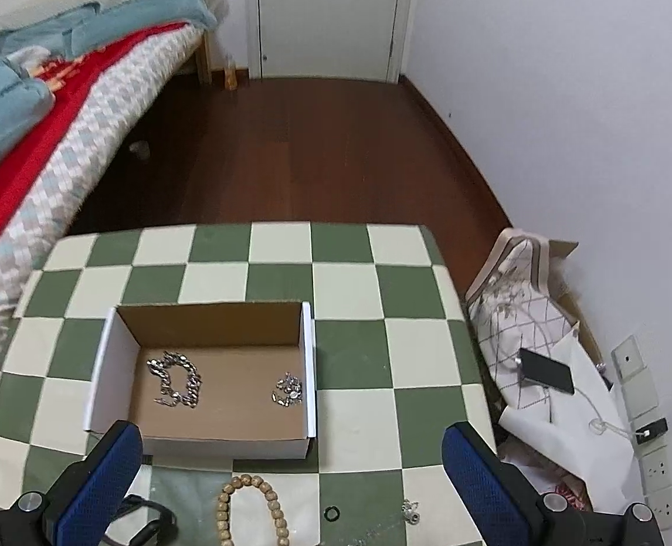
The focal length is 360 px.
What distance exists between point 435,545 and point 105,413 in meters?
0.31

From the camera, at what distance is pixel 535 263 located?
0.74 meters

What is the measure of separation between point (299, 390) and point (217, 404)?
7.8 cm

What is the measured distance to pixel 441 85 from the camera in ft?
5.17

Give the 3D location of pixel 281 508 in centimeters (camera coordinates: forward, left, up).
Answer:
(25.1, 4.1, -19.3)

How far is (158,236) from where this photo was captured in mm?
436

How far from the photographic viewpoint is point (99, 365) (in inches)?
9.48

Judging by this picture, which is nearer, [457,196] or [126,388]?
[126,388]

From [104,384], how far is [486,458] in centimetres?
28.5

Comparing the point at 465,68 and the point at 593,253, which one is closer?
the point at 593,253

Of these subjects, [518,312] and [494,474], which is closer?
[494,474]

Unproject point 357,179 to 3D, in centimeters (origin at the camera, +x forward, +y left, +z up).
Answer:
(131.3, -8.6, 34.8)

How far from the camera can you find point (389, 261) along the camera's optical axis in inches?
17.48

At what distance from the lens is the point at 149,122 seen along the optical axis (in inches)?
61.22

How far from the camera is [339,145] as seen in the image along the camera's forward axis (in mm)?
1471

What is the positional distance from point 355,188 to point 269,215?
1.101ft

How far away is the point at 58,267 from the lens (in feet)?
1.27
